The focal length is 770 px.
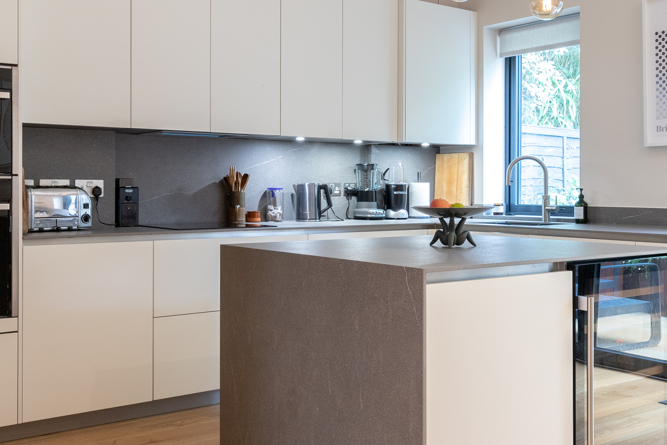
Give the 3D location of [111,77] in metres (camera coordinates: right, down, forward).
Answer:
(-1.08, -0.70, 3.62)

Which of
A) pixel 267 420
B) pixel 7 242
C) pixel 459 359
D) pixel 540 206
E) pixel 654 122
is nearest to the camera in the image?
pixel 459 359

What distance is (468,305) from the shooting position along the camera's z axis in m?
2.02

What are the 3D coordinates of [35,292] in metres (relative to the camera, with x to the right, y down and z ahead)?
(-1.27, 0.29, 3.21)

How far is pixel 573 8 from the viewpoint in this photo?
4.73 m

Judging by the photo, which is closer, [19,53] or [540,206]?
[19,53]

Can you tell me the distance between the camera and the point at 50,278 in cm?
324

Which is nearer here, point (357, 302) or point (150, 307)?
point (357, 302)

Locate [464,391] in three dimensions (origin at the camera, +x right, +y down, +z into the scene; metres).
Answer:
(0.33, 0.42, 2.04)

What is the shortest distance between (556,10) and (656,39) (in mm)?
1644

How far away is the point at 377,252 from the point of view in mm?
2382

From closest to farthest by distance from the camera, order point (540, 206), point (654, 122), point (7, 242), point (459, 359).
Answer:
point (459, 359) < point (7, 242) < point (654, 122) < point (540, 206)

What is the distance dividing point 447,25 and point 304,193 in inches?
59.2

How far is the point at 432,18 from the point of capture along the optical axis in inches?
197

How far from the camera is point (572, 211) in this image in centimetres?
490

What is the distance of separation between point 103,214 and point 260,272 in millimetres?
1762

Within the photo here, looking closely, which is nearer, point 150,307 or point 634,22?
point 150,307

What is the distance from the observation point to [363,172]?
200 inches

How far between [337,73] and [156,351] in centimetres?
193

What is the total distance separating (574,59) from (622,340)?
9.50 ft

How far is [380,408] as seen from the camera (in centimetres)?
206

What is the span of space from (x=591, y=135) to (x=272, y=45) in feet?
6.46

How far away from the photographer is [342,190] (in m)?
4.97
